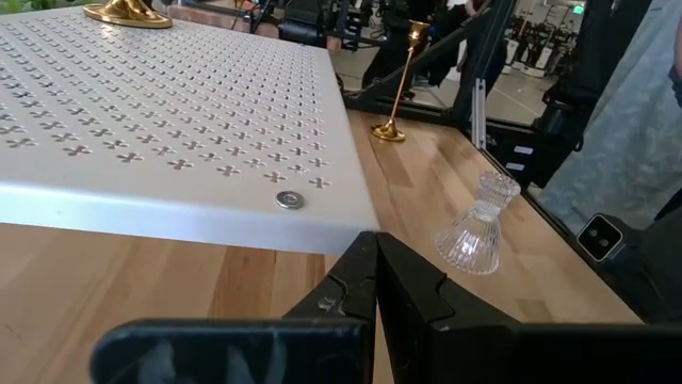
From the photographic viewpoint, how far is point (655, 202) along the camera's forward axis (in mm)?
1530

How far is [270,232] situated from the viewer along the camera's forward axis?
3.97 inches

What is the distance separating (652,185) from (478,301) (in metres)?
2.012

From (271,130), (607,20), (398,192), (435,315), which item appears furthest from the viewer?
(607,20)

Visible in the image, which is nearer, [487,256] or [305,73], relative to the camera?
[305,73]

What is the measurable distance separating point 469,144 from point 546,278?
1.157 ft

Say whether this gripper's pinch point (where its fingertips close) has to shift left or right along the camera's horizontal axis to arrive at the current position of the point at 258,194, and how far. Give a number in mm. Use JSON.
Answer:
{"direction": "left", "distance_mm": 36}

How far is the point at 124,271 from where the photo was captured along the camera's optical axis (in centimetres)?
24.3

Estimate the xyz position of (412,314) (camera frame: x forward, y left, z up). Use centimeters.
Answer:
(6.6, -1.3, -2.3)

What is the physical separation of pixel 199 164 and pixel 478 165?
0.527m

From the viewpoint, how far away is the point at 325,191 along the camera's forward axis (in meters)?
0.117

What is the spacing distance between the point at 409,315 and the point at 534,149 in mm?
830

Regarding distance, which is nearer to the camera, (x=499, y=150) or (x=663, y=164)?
(x=499, y=150)

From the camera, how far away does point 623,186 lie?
5.377ft

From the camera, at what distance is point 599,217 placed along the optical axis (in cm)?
39.4

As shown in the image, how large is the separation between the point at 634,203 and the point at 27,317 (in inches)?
82.36

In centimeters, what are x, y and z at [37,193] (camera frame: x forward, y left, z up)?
(8.7, 7.8, 0.0)

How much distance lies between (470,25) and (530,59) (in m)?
3.345

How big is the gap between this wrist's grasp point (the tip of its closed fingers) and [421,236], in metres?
0.254

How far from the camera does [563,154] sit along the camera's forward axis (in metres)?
0.783

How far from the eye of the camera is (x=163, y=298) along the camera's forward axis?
0.759 feet

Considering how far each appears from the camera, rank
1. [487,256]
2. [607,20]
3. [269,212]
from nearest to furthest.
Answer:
1. [269,212]
2. [487,256]
3. [607,20]

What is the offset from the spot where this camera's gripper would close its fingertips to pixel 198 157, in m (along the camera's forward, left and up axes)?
(0.007, 0.059, 0.032)

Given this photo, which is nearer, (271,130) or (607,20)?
(271,130)

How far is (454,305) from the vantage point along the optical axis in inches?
2.48

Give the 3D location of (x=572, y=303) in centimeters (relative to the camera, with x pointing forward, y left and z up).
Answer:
(31.2, -20.9, -9.8)

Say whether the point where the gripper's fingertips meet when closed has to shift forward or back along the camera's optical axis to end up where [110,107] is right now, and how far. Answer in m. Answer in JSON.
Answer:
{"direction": "forward", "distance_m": 0.023}
